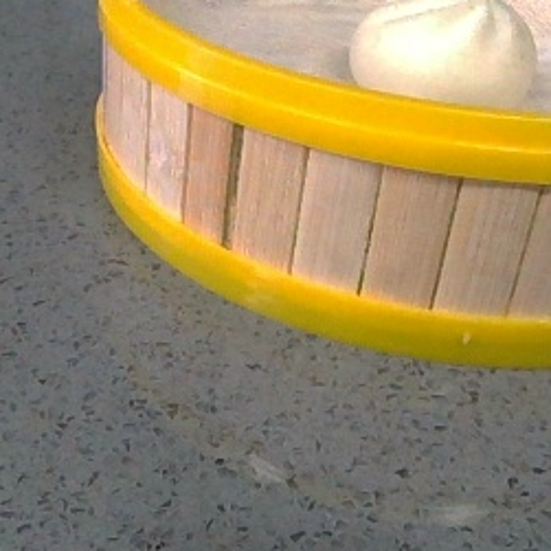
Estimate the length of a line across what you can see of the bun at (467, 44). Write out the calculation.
Real size ≈ 5.5 cm
Opposite edges: (355, 34), (534, 50)
Size in pixels = √((534 − 355)² + (50 − 34)²) = 180 px
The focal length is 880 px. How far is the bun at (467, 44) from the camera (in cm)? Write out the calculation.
Distance = focal length × real size ÷ size in pixels = 880 × 5.5 ÷ 180 = 26.9 cm
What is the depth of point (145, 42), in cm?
22.9
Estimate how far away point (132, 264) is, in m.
0.25
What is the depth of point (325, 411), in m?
0.20
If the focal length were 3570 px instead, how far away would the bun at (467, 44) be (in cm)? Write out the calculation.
Distance = focal length × real size ÷ size in pixels = 3570 × 5.5 ÷ 180 = 109.1 cm
